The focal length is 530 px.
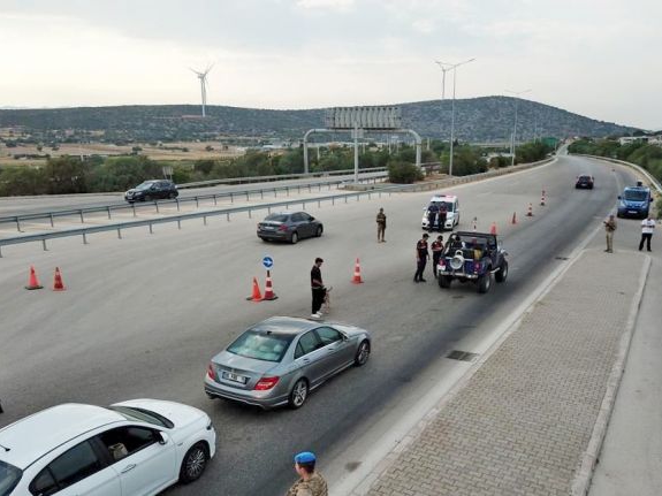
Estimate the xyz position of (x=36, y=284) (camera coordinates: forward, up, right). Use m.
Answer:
(16.19, -1.10, -8.82)

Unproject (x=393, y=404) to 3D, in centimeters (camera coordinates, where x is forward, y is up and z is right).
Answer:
(893, -265, 105)

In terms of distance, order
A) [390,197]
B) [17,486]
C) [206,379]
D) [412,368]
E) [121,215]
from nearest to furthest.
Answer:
[17,486] → [206,379] → [412,368] → [121,215] → [390,197]

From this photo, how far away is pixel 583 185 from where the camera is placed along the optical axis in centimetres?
4845

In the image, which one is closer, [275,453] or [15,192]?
[275,453]

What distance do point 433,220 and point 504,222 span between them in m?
5.72

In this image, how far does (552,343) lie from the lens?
36.9 ft

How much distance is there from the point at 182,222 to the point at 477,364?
22099 millimetres

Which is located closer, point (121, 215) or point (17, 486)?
point (17, 486)

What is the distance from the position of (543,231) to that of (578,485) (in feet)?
73.8

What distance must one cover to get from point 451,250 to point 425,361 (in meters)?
6.02

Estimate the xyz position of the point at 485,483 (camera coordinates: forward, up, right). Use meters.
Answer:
(6.56, -2.95, 1.93)

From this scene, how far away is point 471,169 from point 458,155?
2.79 meters

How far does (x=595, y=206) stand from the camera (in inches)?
1476

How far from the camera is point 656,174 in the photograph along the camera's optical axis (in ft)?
207

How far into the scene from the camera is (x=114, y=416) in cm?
624

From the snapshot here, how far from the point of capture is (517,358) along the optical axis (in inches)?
412

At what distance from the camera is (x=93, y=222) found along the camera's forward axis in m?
28.8

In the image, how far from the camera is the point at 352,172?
241 feet

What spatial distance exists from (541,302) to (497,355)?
4461mm

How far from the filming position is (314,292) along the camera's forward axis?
13240 mm

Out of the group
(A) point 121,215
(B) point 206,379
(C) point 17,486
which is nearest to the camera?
(C) point 17,486

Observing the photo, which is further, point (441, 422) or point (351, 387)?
point (351, 387)
